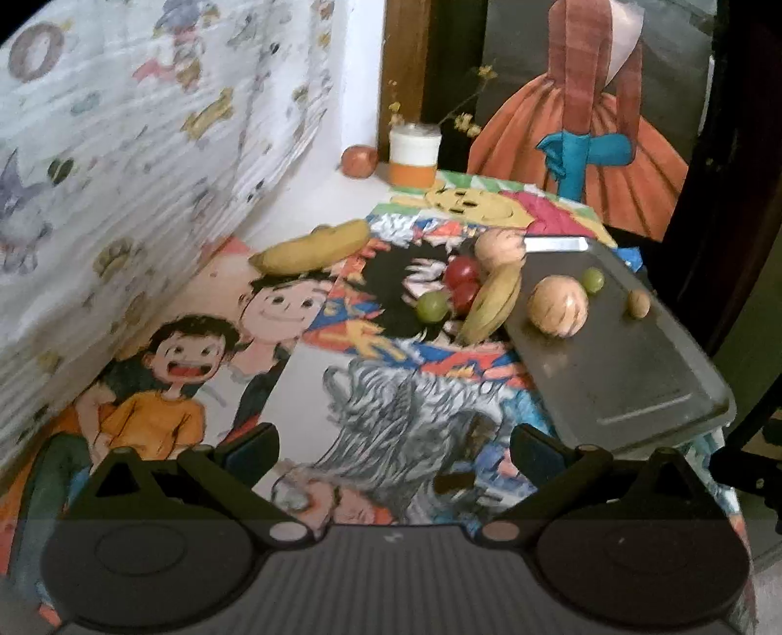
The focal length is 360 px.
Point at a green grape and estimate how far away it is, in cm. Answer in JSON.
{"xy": [433, 306], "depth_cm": 28.5}
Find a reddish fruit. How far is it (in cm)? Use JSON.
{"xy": [359, 160], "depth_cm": 56.2}
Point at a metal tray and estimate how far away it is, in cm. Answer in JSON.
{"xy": [635, 380], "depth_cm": 25.5}
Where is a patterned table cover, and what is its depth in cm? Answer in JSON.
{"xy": [391, 351], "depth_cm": 26.3}
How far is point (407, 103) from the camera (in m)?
0.55
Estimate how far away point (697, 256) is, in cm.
76.5
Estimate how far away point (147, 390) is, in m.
0.21
